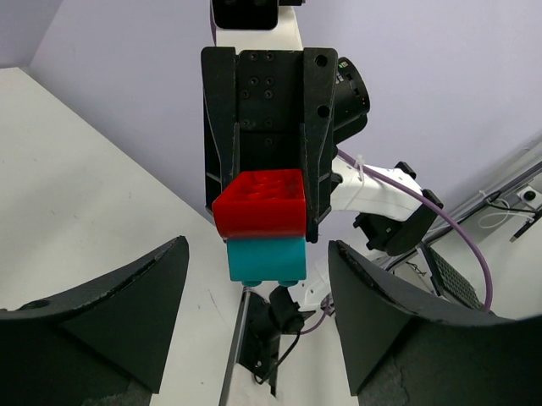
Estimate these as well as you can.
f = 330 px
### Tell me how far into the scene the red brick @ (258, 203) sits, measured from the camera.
11.3 cm

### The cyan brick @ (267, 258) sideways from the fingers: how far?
right: 0.5 cm

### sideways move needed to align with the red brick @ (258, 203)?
right: 0.2 cm

